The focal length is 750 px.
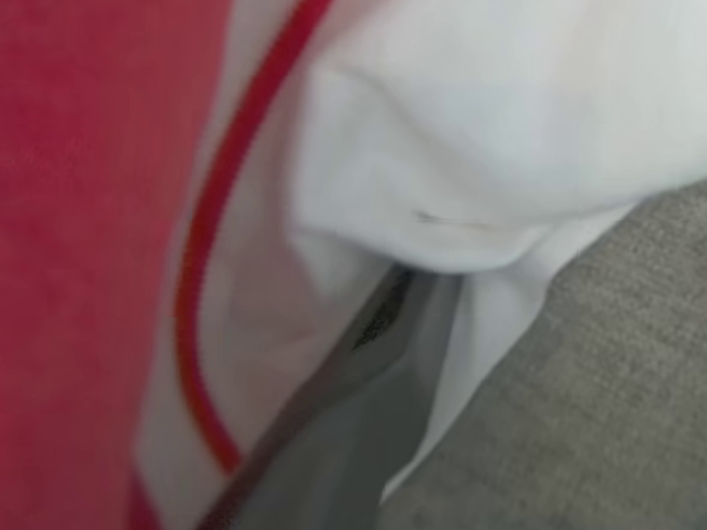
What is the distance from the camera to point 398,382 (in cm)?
8.7

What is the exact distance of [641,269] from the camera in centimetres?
10.0

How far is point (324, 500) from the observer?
0.07 metres

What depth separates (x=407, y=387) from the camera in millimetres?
88
